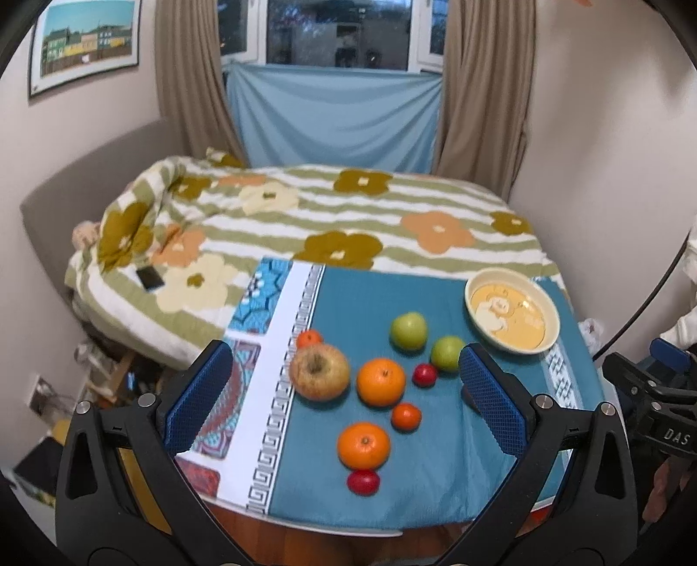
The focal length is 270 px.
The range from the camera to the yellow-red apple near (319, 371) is 28.9 centimeters.
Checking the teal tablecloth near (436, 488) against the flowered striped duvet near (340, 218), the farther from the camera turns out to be the flowered striped duvet.
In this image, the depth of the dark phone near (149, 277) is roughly 72.0 centimeters.
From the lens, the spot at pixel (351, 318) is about 42.3 centimeters away.
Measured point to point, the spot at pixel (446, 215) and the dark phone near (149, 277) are 115.2 centimeters apart.
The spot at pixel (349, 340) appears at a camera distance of 39.1 centimeters.
